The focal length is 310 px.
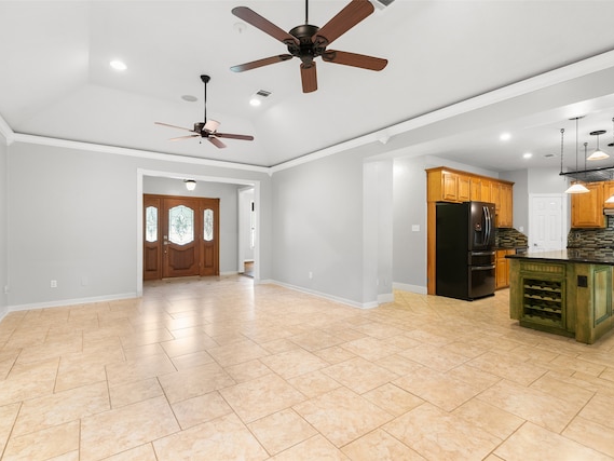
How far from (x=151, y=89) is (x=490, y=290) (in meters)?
6.96

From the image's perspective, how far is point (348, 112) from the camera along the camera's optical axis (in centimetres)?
482

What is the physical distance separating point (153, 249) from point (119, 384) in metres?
6.20

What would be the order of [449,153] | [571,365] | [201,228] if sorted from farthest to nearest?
[201,228], [449,153], [571,365]

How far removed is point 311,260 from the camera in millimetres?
6421

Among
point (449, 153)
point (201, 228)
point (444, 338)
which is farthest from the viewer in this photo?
point (201, 228)

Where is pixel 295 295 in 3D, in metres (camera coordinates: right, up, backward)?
(-0.23, -1.30, -6.30)

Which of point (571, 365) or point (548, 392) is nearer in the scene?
point (548, 392)

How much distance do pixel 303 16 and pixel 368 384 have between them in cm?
346

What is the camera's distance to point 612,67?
2722 millimetres

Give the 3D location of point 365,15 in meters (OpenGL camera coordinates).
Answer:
(0.38, 1.39, -2.04)

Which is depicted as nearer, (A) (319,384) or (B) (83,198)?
(A) (319,384)

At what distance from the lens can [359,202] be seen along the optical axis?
210 inches

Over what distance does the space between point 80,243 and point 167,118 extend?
8.79 feet

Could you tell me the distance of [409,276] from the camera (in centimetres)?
666

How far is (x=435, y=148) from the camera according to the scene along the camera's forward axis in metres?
4.47

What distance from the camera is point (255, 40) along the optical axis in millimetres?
3468

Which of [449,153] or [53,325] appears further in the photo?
[449,153]

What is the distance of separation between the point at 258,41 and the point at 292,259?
443 centimetres

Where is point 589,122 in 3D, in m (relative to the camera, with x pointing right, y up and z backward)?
(4.15, 1.58, -4.59)

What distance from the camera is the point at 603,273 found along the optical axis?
3.80m

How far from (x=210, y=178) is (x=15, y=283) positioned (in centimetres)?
374

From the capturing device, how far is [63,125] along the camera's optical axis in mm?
5167
